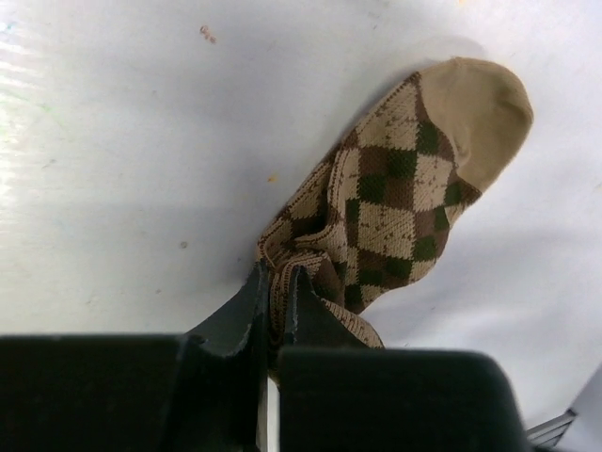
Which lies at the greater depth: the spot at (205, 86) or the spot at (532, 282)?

Comparing how far the spot at (205, 86) and the spot at (532, 282) are from the camera, the farther is the spot at (532, 282).

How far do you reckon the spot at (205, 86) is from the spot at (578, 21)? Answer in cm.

Measured point to point, the spot at (205, 86) and the spot at (578, 21) are 19.4 cm apart.

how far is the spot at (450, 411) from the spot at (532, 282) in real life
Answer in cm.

The vector from the spot at (532, 282) to the spot at (450, 411) has a length of 32.3 cm.

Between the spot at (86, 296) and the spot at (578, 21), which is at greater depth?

Comparing the spot at (578, 21) and the spot at (86, 296), the more distant object is the spot at (578, 21).

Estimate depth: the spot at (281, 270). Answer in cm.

The distance from the camera to the spot at (281, 270) is 13.4 cm.

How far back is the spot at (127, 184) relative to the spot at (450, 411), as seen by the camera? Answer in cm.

Measured from the camera, the spot at (127, 184) sits behind the spot at (450, 411) by 9.5 cm.

